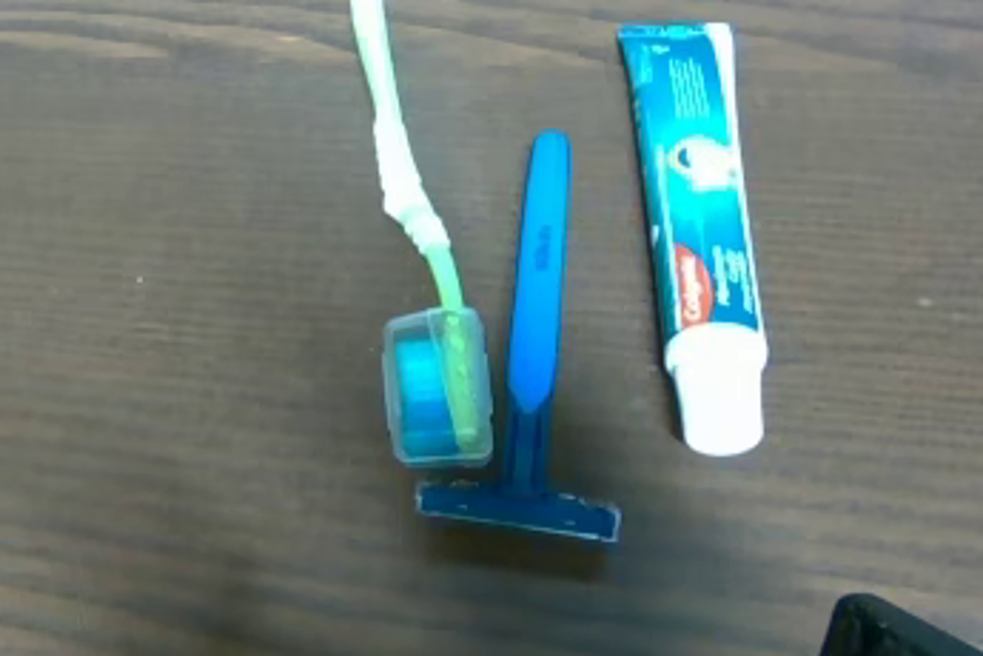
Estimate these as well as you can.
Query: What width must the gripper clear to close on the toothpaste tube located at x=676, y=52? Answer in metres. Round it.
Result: about 0.02 m
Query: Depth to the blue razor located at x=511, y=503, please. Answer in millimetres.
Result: about 195 mm
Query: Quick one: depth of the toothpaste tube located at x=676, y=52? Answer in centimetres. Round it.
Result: about 26 cm
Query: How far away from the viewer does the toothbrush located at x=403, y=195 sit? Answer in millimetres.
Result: about 251 mm
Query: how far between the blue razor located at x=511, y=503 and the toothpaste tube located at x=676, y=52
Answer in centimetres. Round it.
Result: about 14 cm
